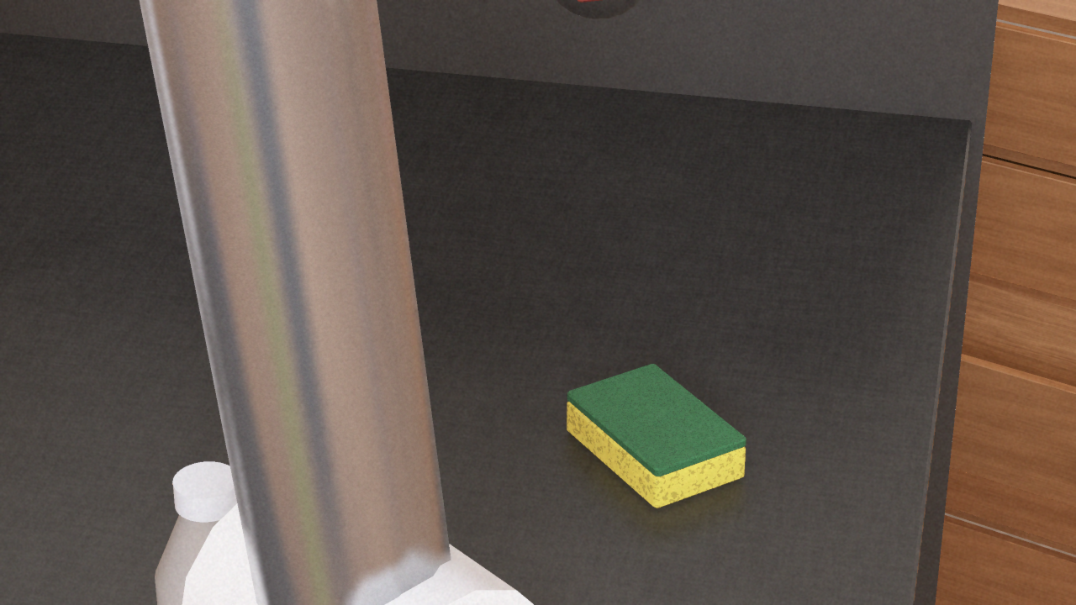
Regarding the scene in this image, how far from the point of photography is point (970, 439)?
96.12 inches

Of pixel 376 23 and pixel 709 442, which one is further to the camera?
pixel 709 442

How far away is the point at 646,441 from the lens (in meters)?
1.418

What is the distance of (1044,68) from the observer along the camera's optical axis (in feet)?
7.780

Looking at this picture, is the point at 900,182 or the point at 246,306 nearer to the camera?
the point at 246,306

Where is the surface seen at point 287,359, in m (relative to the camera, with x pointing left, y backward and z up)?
(0.087, -0.859, -0.020)

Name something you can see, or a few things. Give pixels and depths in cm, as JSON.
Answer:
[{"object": "sponge", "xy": [656, 435], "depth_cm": 142.3}]

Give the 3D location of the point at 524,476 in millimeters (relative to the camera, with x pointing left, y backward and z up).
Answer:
(8, -1437, -101)

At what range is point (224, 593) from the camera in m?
0.969

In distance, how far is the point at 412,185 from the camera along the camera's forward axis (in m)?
1.752

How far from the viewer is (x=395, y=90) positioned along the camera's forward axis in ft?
6.193

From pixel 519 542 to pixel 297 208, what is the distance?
1.920 feet

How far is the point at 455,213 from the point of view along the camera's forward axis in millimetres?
1716

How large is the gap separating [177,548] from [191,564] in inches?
0.41

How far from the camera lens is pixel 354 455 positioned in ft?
2.908

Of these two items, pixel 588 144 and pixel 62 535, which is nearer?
pixel 62 535

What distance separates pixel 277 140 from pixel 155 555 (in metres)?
0.607

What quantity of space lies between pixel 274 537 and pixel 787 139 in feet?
3.174
